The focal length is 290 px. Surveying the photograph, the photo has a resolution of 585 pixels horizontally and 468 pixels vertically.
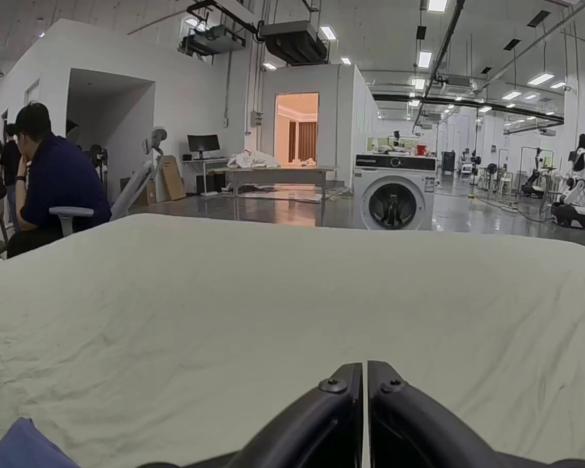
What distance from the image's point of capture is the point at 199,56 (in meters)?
6.136

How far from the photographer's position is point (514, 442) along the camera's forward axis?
0.181m

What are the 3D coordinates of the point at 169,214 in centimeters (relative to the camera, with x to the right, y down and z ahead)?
(-197.1, -30.1, 448.5)

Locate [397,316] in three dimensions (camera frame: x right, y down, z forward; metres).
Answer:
(0.168, 0.139, 0.450)

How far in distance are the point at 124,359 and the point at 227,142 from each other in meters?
6.945

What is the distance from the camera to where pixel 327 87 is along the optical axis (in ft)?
21.109

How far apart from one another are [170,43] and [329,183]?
5.188m

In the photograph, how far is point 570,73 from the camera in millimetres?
3841

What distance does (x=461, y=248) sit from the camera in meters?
0.761

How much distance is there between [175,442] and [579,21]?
8612mm

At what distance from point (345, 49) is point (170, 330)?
965.5cm

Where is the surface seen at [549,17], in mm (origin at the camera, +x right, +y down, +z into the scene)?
(6039, -5835, 4070)

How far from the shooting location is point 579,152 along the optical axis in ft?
9.280

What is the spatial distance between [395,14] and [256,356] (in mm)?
9328

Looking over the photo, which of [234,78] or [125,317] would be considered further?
[234,78]

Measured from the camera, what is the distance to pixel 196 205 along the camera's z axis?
5.184 metres

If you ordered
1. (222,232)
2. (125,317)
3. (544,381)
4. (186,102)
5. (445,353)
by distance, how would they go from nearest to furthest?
(544,381)
(445,353)
(125,317)
(222,232)
(186,102)

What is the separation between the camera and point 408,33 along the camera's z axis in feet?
22.595

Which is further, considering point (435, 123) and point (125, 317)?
point (435, 123)

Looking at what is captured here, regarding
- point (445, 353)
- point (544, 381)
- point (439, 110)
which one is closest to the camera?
point (544, 381)

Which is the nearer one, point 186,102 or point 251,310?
point 251,310

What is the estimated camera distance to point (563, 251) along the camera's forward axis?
673 millimetres

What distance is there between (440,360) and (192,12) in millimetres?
6512
